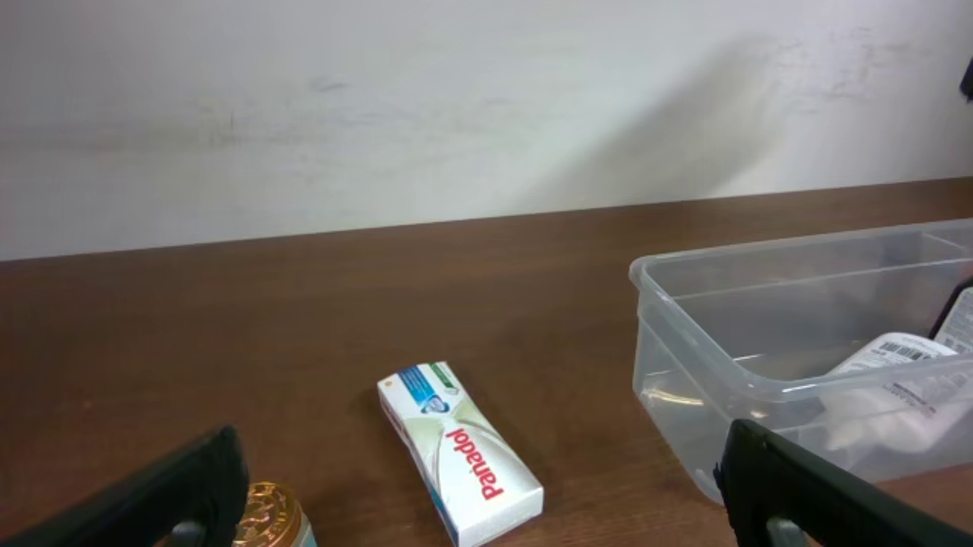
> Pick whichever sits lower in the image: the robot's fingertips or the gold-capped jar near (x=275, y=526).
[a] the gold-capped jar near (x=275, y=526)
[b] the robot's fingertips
[a]
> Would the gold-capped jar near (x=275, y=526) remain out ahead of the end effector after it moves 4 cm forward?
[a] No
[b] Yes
[b]
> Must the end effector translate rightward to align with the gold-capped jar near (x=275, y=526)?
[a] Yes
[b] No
[b]
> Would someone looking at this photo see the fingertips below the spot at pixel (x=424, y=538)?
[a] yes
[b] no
[b]
